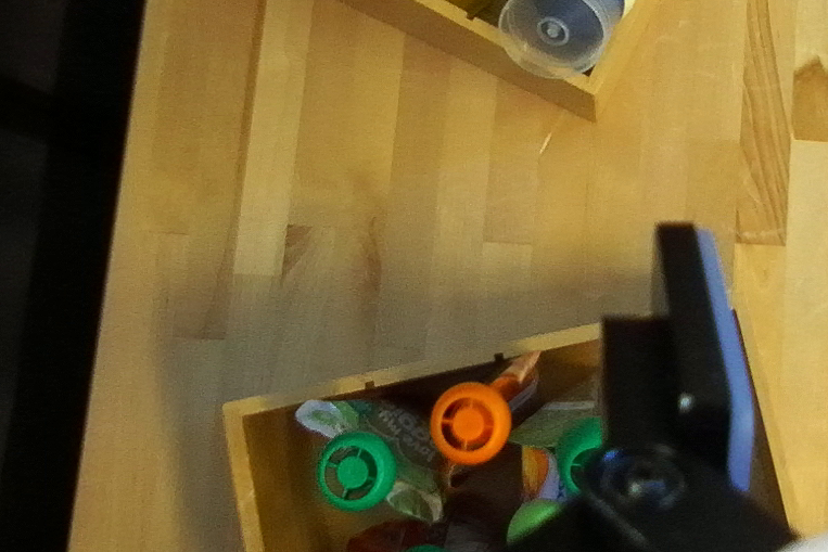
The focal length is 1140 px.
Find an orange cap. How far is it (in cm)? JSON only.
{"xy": [472, 418], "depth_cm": 45.8}
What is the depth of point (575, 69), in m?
0.575
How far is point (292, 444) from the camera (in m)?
0.553
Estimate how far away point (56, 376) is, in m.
0.819
